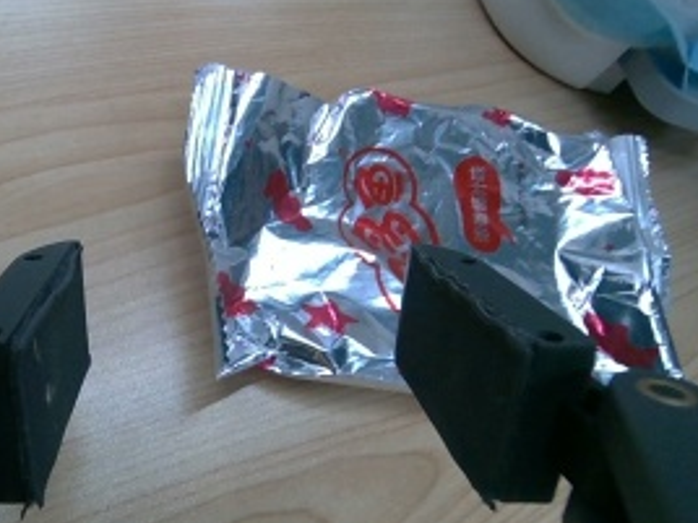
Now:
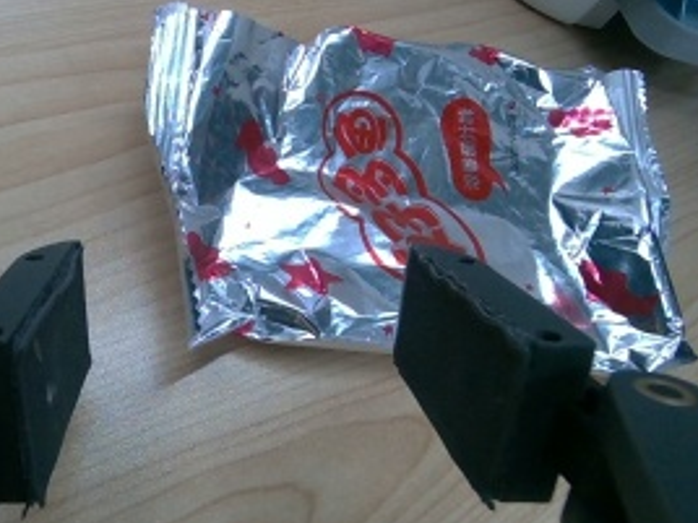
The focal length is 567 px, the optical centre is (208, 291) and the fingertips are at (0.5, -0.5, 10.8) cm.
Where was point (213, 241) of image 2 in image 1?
[240, 280]
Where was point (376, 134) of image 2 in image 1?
[393, 187]
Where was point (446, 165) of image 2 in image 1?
[458, 218]
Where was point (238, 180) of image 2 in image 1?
[264, 225]
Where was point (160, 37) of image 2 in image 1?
[199, 95]
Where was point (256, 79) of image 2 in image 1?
[284, 134]
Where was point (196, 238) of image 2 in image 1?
[225, 277]
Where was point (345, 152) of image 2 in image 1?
[363, 203]
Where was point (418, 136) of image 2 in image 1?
[431, 191]
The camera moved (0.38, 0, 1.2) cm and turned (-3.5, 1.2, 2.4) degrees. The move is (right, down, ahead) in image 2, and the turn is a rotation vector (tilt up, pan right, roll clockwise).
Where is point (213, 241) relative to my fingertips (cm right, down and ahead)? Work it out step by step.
Match in image 1: (240, 280)
Lens distortion: small
Without the rotation = (240, 280) rotated by (3.5, -1.2, -2.4) degrees = (227, 244)
Disparity in x = 227 − 213 = 14 px
Pixels from centre = 227 − 208 = 19 px
Depth = (focal length × move right − pixels from centre × move ahead) ÷ disparity = (567 × 0.38 − 19 × 1.2) ÷ 14 = (215.46 − 22.8) ÷ 14 = 192.66 ÷ 14 = 13.8 cm
Right of the camera = (x − centre x) × depth ÷ focal length = (213 − 208) × 13.8 ÷ 567 = 0.1 cm
Down from the camera = (y − centre y) × depth ÷ focal length = (241 − 291) × 13.8 ÷ 567 = -1.2 cm
From the fingertips = (right, down, depth) − fingertips = (0.1, -1.2, 13.8) − (0.5, -0.5, 10.8) = (-0.4, -0.7, 3.0) cm
Between the fingers? no
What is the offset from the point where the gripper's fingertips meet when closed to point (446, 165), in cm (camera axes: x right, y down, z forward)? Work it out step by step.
Match in image 1: (458, 218)
Lens distortion: small
Without the rotation = (458, 218) rotated by (3.5, -1.2, -2.4) degrees = (442, 173)
Disparity in y = 173 − 165 = 8 px, too small to triangulate
Depth ≈ 16.8 cm
Right of the camera = (x − centre x) × depth ÷ focal length = (446 − 208) × 16.8 ÷ 567 = 7.1 cm
Down from the camera = (y − centre y) × depth ÷ focal length = (165 − 291) × 16.8 ÷ 567 = -3.7 cm
From the fingertips = (right, down, depth) − fingertips = (7.1, -3.7, 16.8) − (0.5, -0.5, 10.8) = (6.6, -3.2, 6.0) cm
Between the fingers? no
